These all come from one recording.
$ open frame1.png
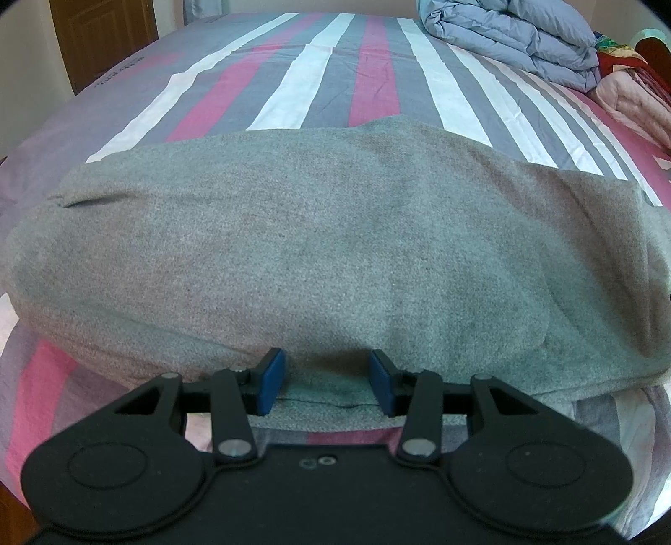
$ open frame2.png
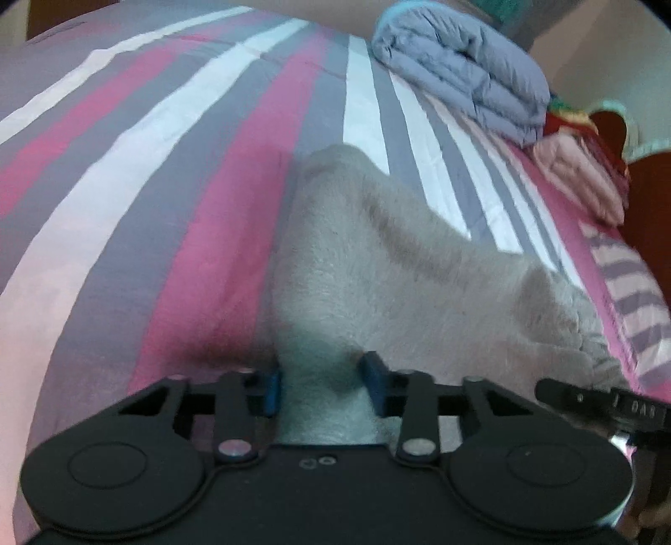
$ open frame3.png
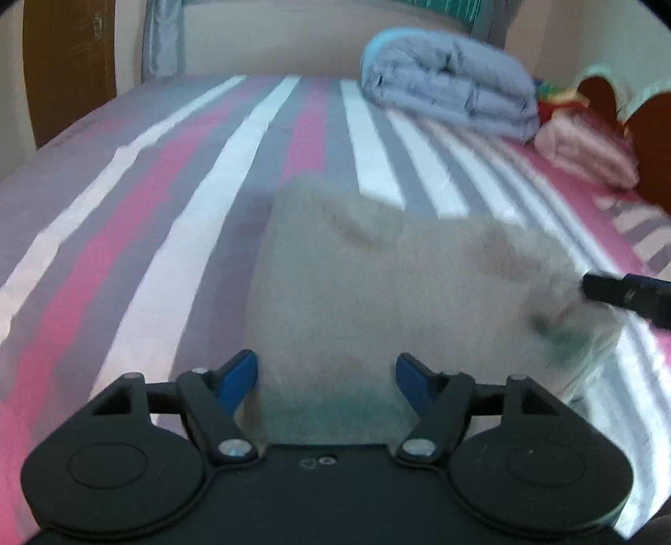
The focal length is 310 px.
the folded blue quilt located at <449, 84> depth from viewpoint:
26.6in
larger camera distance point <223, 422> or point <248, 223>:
point <248, 223>
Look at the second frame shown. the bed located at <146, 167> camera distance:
7.6in
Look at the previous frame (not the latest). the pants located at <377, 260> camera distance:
7.7in
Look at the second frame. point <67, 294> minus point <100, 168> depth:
-2.0in
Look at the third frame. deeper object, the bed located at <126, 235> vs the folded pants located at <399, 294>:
the bed
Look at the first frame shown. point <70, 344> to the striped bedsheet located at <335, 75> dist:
17.1in
